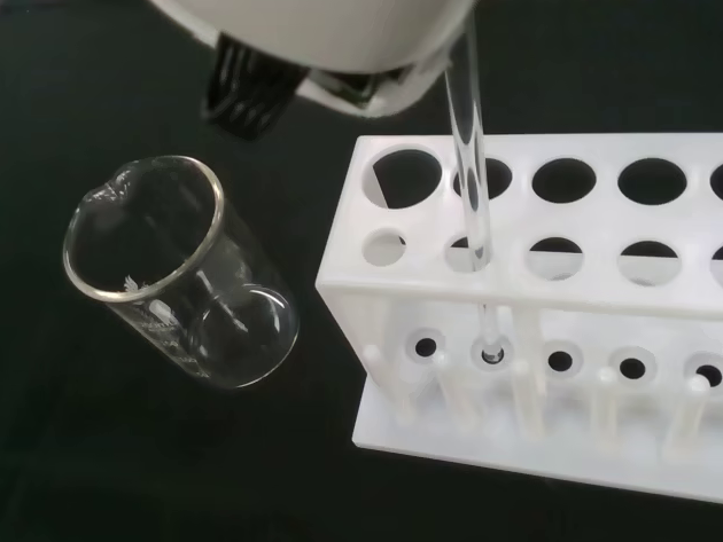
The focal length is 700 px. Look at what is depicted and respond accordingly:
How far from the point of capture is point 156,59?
49.2 centimetres

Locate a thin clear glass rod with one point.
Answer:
[468, 157]

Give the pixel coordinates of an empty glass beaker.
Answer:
[177,277]

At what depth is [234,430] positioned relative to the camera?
325 mm

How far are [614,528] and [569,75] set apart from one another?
0.241m

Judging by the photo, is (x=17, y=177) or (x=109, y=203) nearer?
(x=109, y=203)

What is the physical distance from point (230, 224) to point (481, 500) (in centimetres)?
14.9

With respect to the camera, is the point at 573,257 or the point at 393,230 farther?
the point at 573,257

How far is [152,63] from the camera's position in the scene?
490mm

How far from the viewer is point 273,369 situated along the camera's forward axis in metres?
0.337

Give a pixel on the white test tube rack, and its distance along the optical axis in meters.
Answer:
(569, 289), 0.222 meters

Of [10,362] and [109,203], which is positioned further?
[10,362]

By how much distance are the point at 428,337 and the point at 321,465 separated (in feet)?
0.244

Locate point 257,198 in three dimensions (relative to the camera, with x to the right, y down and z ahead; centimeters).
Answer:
(-5.9, -4.1, 39.9)

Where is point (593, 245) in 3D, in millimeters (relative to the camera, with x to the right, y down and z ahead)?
(76, -8, 228)

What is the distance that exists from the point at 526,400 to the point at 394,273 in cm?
7.0

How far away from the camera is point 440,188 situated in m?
0.258

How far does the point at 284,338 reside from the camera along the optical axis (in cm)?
33.9

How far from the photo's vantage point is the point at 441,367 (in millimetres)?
256

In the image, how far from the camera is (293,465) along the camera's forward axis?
30.9 centimetres
